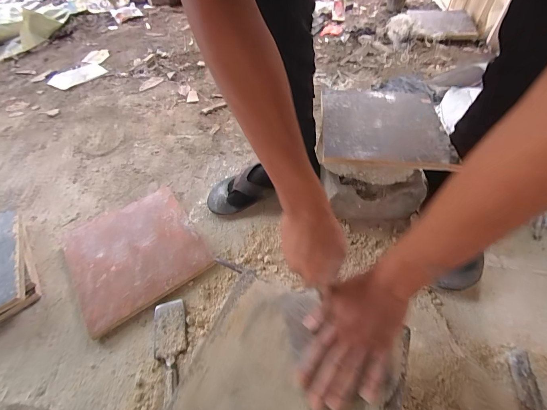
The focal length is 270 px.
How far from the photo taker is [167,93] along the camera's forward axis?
1008mm

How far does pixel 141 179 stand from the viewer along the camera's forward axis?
28.04 inches

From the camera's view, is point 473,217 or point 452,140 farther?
point 452,140

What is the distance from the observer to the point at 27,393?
0.429 m

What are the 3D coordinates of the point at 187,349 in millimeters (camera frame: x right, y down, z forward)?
(-145, 243, 460)

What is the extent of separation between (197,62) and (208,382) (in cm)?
115.9

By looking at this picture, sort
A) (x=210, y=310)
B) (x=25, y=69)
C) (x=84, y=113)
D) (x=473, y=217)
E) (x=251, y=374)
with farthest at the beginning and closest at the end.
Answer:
(x=25, y=69)
(x=84, y=113)
(x=210, y=310)
(x=251, y=374)
(x=473, y=217)

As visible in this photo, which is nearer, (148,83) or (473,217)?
(473,217)

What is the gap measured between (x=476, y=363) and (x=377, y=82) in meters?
0.883

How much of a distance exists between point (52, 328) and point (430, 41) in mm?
1491

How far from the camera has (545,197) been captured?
7.85 inches

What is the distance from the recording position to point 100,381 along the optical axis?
44.1 cm

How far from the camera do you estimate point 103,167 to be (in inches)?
29.50

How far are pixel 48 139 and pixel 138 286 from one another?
0.662 m

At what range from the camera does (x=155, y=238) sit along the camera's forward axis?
58.2 cm

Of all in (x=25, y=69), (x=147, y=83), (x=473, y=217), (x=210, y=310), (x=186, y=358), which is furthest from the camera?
(x=25, y=69)

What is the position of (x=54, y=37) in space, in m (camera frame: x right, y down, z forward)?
(-1.155, -0.885, 1.424)

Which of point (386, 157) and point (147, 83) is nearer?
point (386, 157)

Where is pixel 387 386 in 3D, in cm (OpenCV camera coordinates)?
(13.4, 21.5, 32.8)

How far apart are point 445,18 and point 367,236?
1.126m

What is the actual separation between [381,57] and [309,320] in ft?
3.601

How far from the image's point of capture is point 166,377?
1.433 ft

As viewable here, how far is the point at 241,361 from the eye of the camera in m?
0.348
